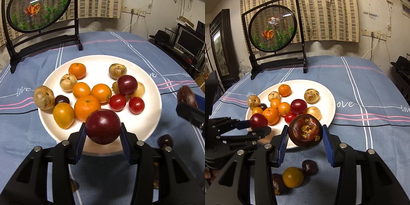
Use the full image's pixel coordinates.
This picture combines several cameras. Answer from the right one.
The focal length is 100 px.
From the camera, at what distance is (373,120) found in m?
0.20

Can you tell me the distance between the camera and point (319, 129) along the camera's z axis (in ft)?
0.35

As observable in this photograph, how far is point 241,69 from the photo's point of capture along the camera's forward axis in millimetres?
1275

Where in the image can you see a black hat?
(403, 63)

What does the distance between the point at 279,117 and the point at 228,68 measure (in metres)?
1.62

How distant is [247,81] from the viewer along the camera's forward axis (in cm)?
50.4

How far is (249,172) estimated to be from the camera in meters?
0.05

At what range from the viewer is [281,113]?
0.24m

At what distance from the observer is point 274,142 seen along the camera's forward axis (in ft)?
0.26

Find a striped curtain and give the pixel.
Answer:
(331, 20)

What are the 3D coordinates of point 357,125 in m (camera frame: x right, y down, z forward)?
(0.123, 0.056, 0.212)

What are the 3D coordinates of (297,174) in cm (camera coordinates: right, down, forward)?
(-1.5, 11.8, 12.5)

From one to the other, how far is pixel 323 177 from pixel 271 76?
504 millimetres

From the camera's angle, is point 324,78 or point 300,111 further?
point 324,78

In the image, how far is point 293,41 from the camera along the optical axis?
0.85 meters

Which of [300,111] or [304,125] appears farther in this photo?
[300,111]

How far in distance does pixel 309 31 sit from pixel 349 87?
89.9cm

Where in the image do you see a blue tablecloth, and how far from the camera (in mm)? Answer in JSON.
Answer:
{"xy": [378, 142], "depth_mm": 166}

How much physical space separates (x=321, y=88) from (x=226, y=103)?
44.7 cm

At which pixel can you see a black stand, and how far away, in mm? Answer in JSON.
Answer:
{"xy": [279, 60], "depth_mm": 522}

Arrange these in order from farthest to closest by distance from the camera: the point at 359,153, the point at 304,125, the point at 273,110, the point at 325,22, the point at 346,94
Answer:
1. the point at 325,22
2. the point at 346,94
3. the point at 273,110
4. the point at 304,125
5. the point at 359,153

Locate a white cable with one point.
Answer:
[370, 50]

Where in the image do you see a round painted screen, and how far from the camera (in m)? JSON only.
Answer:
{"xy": [273, 30], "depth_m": 0.395}
